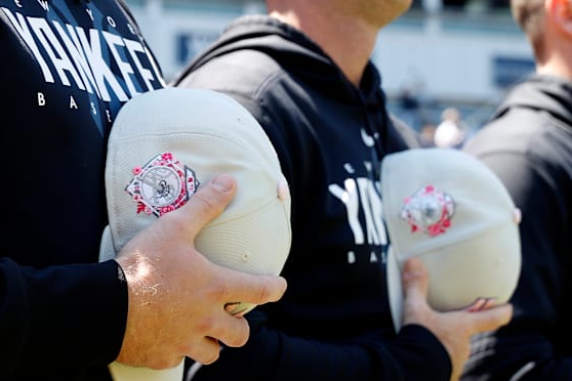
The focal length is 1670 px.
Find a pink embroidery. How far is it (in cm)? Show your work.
Position in the image: (162, 184)
Endpoints: (132, 197), (193, 172)
Size in the image = sqrt((193 - 132)^2 + (197 - 172)^2) = 66 px
Physical size ≈ 5.1 cm
Depth = focal length * physical size / size in the image = 1670 * 5.1 / 66 = 129.0 cm
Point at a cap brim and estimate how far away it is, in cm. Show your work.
Position in the image: (395, 289)
Endpoints: (391, 246), (398, 330)
Size in the image = sqrt((398 - 391)^2 + (330 - 246)^2) = 84 px
Physical size ≈ 9.3 cm
Depth = focal length * physical size / size in the image = 1670 * 9.3 / 84 = 184.9 cm
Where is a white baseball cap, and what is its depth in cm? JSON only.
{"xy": [170, 177], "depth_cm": 130.6}
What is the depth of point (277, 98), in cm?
181.9
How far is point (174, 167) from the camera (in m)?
1.310
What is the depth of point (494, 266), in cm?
183.4
